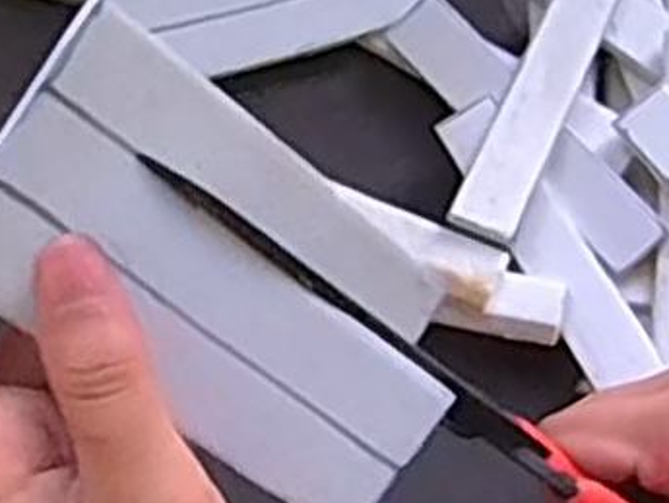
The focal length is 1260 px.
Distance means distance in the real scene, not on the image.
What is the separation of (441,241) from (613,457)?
0.095m

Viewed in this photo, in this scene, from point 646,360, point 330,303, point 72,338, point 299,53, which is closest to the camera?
point 72,338

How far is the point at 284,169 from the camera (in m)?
0.261

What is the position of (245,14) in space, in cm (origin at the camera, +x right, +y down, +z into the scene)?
(-3.0, -7.8, 41.6)

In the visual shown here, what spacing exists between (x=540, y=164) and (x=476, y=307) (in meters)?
0.049

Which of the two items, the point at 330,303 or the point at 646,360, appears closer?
the point at 330,303

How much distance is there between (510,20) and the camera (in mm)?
425

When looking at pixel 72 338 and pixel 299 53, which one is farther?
pixel 299 53

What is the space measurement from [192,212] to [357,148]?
6.46 inches

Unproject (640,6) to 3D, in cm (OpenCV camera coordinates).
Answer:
(9.6, -7.7, 40.7)

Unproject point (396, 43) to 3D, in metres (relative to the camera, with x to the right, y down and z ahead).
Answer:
(0.020, -0.067, 0.411)

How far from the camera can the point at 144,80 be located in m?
0.243

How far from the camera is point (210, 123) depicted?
0.250 m

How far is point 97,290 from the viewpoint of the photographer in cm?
23.6

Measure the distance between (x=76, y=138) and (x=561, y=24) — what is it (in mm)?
206

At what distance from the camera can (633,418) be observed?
30.8 cm

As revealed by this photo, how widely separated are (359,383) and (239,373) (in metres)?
0.025

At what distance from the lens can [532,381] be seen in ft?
1.266

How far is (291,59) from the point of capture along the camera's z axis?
1.356ft

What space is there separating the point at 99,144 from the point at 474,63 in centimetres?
18.8

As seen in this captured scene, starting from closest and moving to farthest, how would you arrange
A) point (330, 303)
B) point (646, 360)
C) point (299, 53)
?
point (330, 303), point (646, 360), point (299, 53)

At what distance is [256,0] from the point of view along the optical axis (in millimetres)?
418

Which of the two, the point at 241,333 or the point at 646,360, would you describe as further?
the point at 646,360
